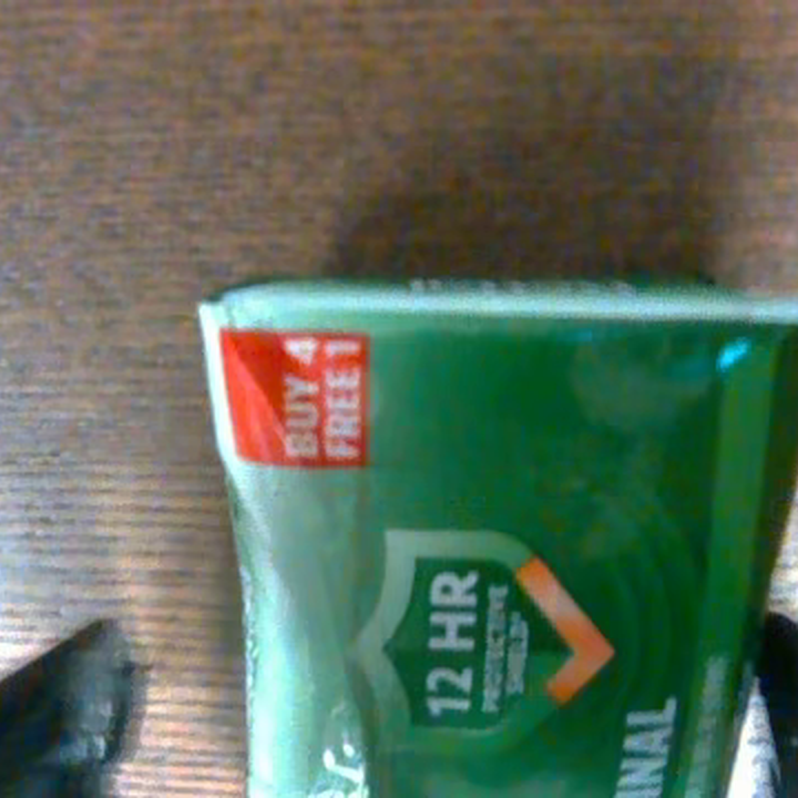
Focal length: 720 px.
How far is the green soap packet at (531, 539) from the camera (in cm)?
6.5
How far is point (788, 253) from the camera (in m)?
0.084
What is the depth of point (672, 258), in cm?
8.5
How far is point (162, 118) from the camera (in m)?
0.083
